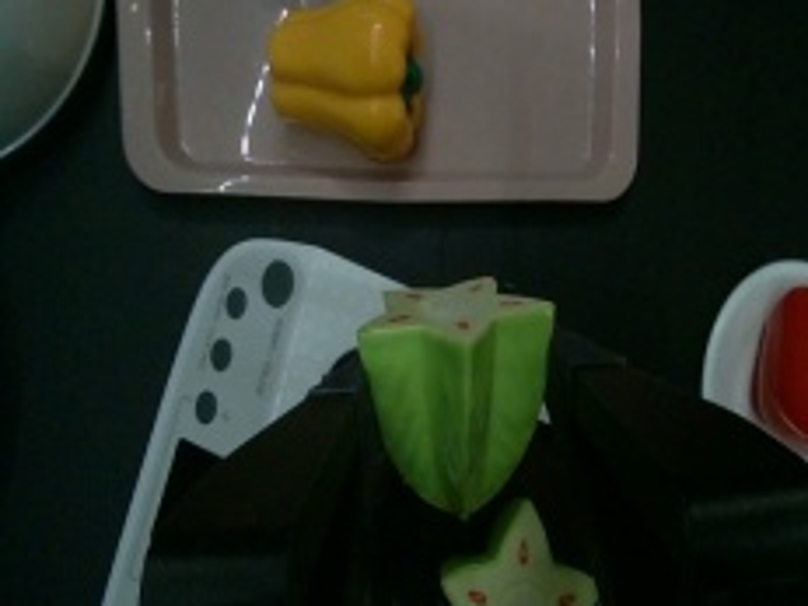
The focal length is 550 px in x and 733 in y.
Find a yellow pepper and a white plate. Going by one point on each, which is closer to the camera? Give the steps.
Yellow pepper: at (351, 64), depth ≈ 20.7 cm
White plate: at (732, 352), depth ≈ 25.5 cm
Comparison: 20.7 < 25.5
Closer: yellow pepper
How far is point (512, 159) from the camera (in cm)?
25.9
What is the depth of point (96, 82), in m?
0.236
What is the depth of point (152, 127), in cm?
22.8
